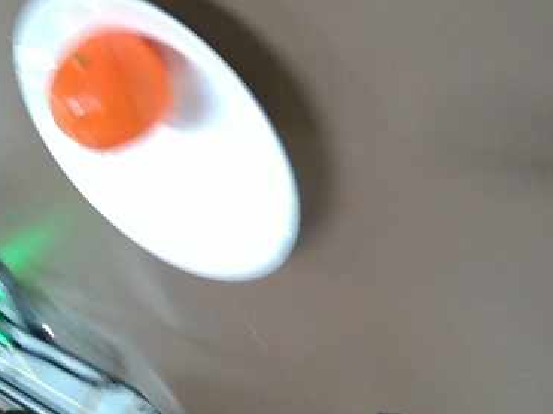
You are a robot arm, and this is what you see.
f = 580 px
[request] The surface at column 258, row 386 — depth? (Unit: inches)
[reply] around 23.5 inches
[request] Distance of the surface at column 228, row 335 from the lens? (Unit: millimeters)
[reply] around 557 millimeters
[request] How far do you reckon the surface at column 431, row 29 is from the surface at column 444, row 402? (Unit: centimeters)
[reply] around 29.7 centimeters
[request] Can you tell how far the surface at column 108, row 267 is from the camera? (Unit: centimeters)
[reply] around 60.1 centimeters
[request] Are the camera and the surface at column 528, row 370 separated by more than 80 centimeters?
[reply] no
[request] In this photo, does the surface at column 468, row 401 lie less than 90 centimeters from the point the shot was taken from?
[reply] yes
